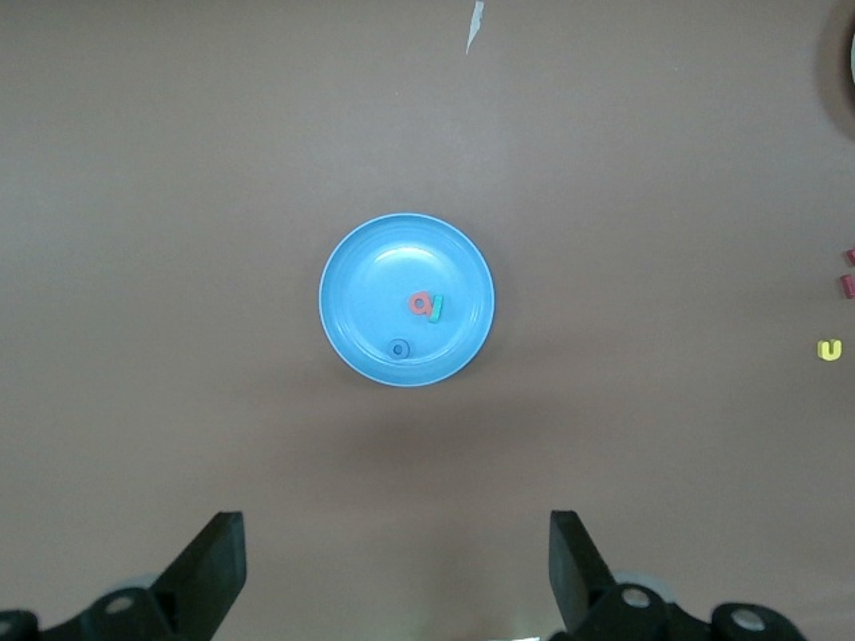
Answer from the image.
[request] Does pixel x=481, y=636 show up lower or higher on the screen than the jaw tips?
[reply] lower
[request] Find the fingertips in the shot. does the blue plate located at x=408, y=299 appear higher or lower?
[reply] higher
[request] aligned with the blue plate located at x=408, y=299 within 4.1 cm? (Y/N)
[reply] N
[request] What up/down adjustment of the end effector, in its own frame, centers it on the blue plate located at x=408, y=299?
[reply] 5.4 cm up
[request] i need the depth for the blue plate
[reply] 60.3 cm
